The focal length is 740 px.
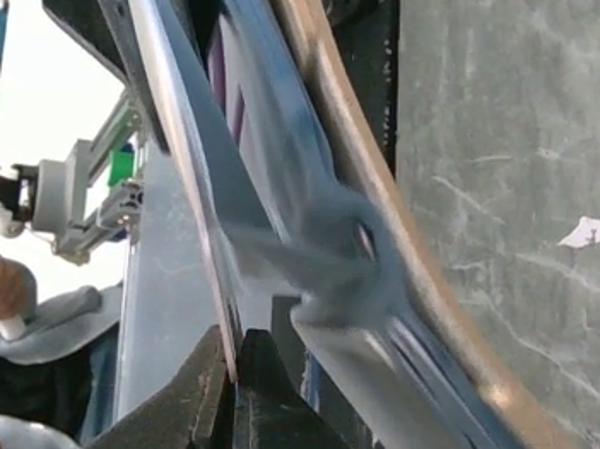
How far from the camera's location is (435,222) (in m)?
0.318

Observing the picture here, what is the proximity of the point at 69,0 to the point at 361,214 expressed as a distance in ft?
0.341

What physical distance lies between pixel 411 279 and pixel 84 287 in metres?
1.144

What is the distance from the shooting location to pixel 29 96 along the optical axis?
100.30 inches

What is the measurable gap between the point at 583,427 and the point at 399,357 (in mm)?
129

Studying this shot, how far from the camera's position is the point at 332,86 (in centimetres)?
12.9

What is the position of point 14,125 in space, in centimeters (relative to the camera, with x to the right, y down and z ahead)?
(-98.5, -34.0, 251.9)

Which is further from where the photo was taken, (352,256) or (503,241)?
(503,241)

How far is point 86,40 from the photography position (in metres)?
0.177

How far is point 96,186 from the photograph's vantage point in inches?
41.49

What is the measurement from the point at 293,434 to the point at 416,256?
4.8 cm

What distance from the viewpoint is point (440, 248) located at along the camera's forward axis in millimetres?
311

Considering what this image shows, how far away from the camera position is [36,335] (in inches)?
45.34

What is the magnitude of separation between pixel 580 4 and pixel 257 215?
17.9 cm

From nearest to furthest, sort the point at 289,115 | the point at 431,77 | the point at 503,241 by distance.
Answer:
the point at 289,115
the point at 503,241
the point at 431,77

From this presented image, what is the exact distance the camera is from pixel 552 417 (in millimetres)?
242

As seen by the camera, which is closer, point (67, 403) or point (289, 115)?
point (289, 115)

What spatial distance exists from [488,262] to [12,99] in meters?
2.530

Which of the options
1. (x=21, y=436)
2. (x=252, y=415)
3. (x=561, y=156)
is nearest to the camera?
(x=252, y=415)

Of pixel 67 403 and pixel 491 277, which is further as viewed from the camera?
pixel 67 403

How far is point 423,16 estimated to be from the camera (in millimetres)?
348

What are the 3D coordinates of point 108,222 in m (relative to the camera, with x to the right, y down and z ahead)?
(-0.235, -0.002, 0.897)

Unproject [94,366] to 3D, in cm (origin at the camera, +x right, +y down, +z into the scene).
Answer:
(-32.1, 22.1, 113.6)
